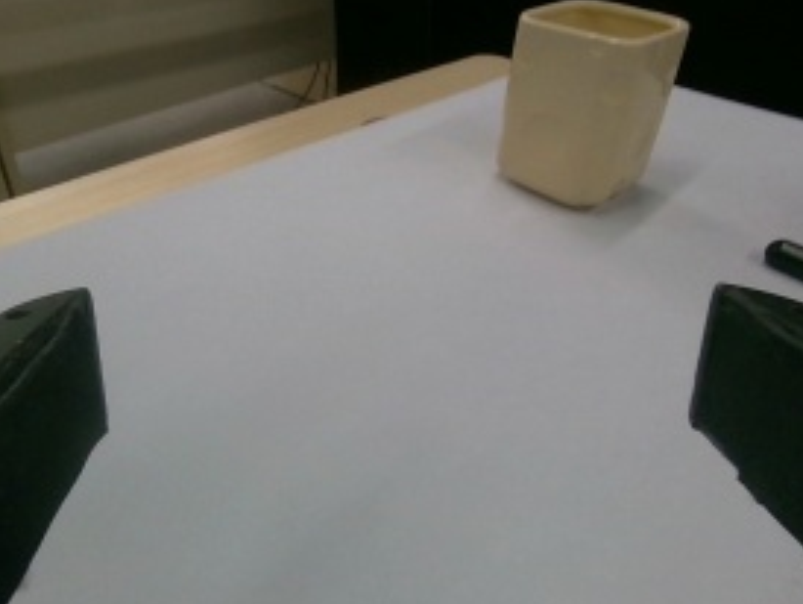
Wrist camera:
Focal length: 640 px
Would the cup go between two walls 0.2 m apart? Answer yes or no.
yes
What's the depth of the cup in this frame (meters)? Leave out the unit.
0.350
